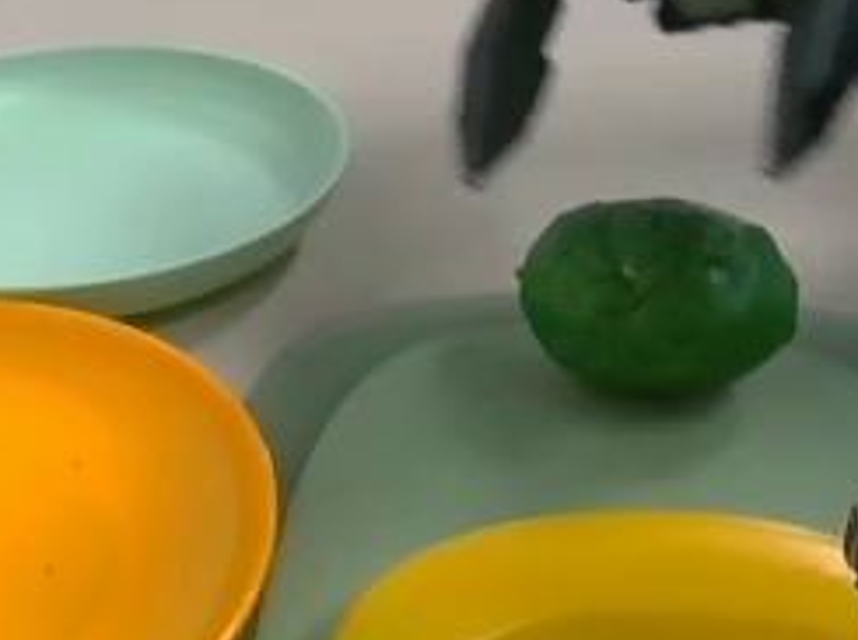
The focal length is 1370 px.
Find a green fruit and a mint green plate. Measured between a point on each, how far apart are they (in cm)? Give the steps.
Green fruit: at (653, 299), depth ≈ 34.5 cm
Mint green plate: at (124, 180), depth ≈ 49.2 cm
Difference across the image ≈ 15.9 cm
Depth difference = 49.2 − 34.5 = 14.7 cm
Straight-line distance = √(difference across the image² + depth difference²) = √(15.9² + 14.7²) = 21.7 cm
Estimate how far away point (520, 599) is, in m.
0.274
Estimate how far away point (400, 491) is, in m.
0.331
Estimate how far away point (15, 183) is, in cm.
49.3
